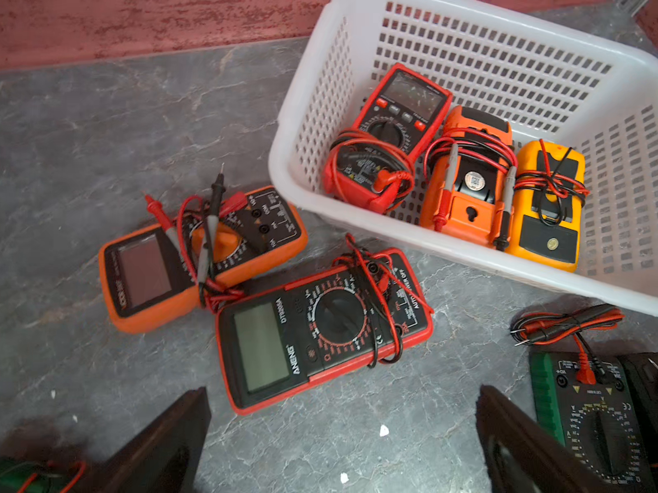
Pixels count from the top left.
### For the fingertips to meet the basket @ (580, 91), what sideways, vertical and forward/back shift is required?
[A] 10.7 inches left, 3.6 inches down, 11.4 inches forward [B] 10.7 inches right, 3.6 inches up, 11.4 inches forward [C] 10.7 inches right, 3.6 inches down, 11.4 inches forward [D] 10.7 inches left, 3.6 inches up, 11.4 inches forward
B

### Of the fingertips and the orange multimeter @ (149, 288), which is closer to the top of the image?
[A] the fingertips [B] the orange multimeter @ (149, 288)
B

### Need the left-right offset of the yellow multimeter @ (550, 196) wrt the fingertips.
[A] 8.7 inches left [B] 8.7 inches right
B

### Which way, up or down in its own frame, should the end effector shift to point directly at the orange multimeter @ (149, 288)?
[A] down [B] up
A

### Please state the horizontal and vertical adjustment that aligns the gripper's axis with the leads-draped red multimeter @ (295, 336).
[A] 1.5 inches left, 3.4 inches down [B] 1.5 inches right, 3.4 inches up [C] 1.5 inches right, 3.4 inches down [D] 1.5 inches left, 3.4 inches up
A

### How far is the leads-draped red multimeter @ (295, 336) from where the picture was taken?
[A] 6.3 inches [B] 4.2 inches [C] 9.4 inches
C

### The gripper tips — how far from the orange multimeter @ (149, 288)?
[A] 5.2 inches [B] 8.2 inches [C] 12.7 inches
B

